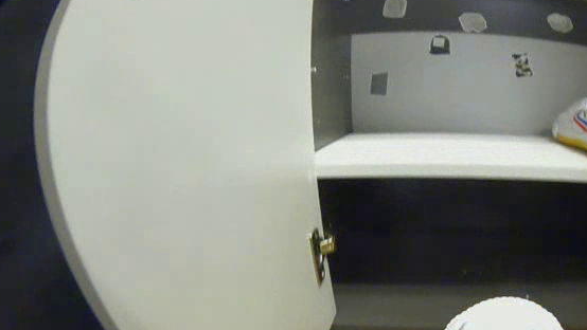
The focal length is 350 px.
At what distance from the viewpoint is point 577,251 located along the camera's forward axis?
1.269 ft

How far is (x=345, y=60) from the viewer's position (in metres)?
0.541

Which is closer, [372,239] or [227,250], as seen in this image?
[227,250]

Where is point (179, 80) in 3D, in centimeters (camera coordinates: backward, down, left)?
(-16.8, -5.1, 6.3)

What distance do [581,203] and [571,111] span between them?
0.787ft

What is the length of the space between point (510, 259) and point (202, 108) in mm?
481

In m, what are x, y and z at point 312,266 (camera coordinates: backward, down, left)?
(-0.331, 0.115, -0.016)

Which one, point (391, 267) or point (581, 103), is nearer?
point (581, 103)

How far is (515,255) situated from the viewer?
42.4 centimetres

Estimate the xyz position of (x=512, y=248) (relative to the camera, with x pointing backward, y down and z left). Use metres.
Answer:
(-0.447, 0.147, -0.350)

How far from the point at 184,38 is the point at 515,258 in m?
0.524

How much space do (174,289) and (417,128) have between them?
1.649ft

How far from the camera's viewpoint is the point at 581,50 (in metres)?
0.410

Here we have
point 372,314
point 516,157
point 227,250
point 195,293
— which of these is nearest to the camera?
point 195,293

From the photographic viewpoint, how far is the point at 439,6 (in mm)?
496

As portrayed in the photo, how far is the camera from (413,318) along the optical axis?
13.32 inches

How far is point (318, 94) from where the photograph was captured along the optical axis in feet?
1.344

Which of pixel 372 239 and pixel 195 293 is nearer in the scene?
pixel 195 293

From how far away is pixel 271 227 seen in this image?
0.855ft

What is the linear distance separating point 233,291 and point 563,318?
0.363m

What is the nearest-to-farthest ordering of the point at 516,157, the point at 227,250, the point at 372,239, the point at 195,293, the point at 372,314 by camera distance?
the point at 195,293 → the point at 227,250 → the point at 516,157 → the point at 372,314 → the point at 372,239

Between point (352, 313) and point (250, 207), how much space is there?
0.244m

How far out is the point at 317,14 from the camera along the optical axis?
14.99 inches
